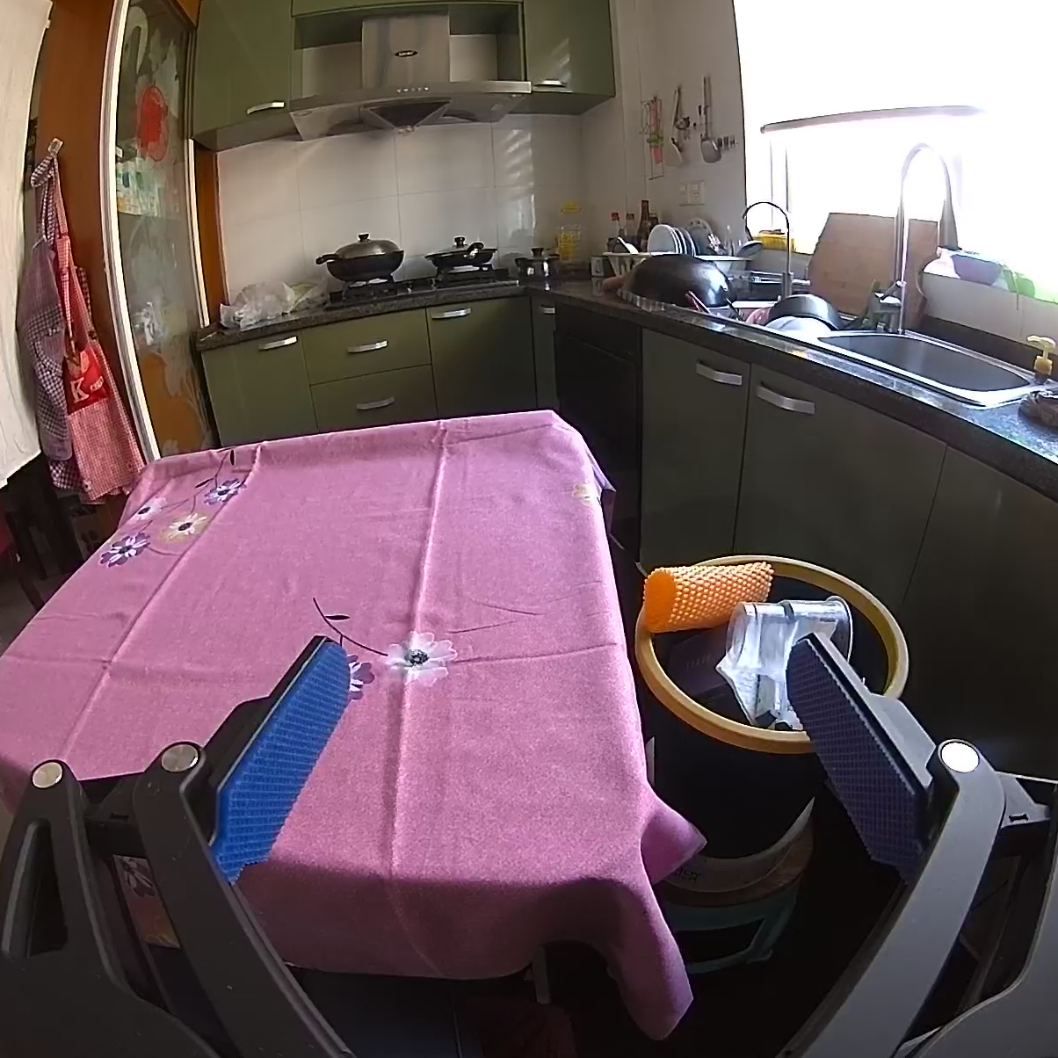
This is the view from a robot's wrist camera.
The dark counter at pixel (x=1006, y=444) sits 17.3 in from the camera.
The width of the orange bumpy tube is 2.2 in.
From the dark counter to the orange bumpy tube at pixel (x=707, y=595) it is 15.3 in.
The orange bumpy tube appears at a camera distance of 17.3 in.
